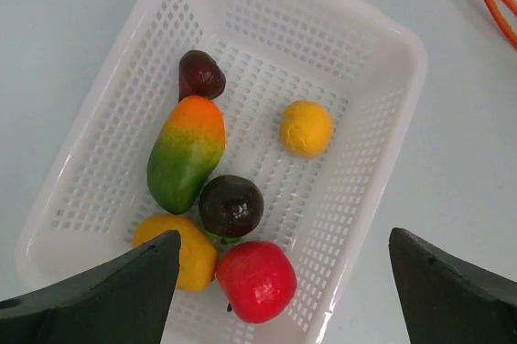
- What would you say the width of the red fruit is in meters? Tell me briefly.
- Around 0.066 meters, I'd say.
- How far is the green-orange mango at (185, 152) to the red fruit at (256, 281) in meters? Tell me briefly.
- Estimated: 0.139 meters.
- The red fruit — depth in meters? Tell me briefly.
- 0.324 meters.
